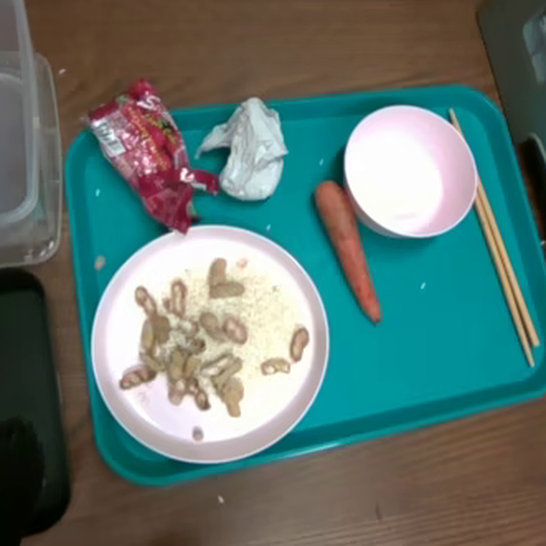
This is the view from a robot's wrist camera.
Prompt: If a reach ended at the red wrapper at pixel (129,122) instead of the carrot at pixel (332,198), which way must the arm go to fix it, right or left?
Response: right

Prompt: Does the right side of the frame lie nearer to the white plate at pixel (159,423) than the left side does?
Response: no

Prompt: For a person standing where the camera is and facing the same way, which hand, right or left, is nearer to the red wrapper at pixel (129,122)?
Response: left

